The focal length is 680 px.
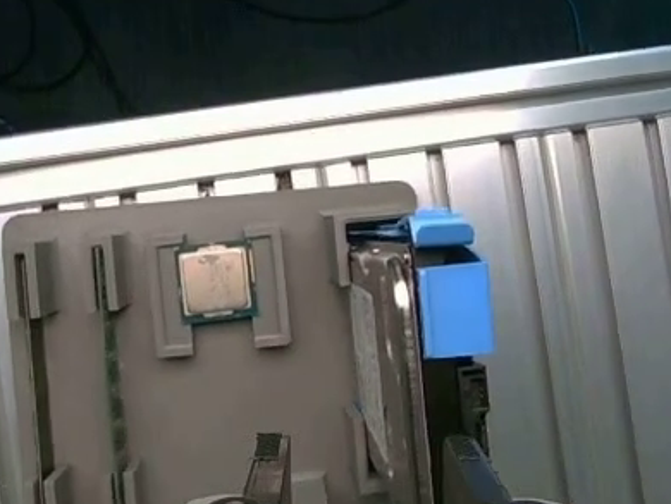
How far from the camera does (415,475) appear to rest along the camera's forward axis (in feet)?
0.67

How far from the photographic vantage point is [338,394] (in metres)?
0.34

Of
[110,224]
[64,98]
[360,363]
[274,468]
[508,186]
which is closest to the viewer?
[274,468]

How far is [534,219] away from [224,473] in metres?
0.20

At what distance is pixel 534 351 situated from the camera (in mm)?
360

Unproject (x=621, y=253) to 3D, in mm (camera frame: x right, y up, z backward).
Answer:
(151, -1, -364)

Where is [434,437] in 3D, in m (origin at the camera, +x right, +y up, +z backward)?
(0.028, -0.053, -0.199)

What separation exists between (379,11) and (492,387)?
0.94 metres

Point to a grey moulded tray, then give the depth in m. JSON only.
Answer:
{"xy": [229, 420], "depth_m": 0.340}

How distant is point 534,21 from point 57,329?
1.08 meters

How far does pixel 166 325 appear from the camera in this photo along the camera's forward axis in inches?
12.95

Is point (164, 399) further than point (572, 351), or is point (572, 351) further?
point (572, 351)

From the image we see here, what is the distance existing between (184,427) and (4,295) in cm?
11.2

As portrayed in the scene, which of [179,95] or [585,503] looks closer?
[585,503]

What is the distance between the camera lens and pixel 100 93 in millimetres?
1132

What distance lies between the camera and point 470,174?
356mm

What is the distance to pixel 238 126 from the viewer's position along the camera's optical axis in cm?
34.5

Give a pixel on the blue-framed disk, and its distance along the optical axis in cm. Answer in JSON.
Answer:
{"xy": [387, 360], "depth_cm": 22.7}

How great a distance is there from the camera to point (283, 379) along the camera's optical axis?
1.120 feet
